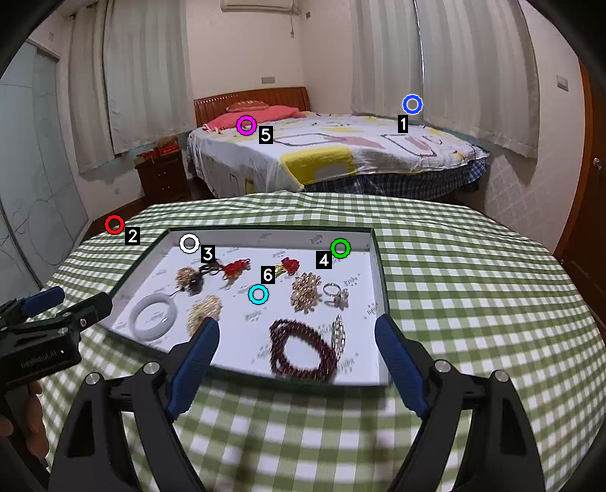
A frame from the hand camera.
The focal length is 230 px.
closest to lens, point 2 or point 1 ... Point 1.
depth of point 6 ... 10 inches.
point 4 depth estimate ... 12 inches.
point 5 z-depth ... 69 inches.
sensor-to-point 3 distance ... 14 inches.
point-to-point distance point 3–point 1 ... 70 inches.
